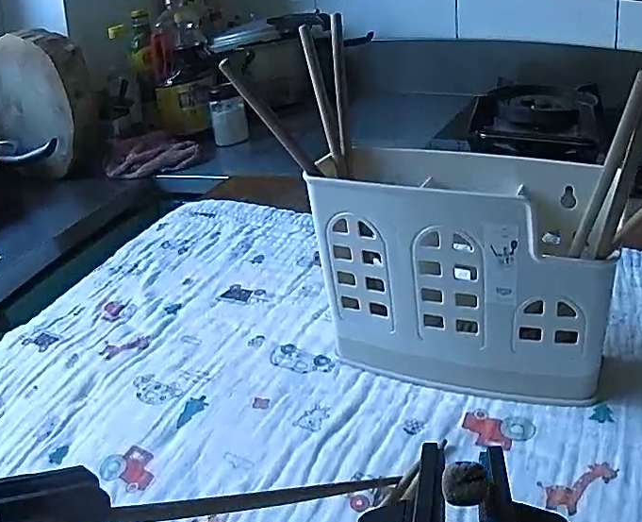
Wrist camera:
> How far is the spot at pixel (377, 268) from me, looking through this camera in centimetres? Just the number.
36.6
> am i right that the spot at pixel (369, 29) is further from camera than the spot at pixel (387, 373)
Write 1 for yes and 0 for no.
1
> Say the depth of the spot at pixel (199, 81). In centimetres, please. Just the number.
106.0
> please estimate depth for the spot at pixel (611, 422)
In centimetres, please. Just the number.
32.3
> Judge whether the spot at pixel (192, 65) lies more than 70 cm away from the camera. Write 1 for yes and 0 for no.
1
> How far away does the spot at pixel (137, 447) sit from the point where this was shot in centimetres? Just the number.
37.4
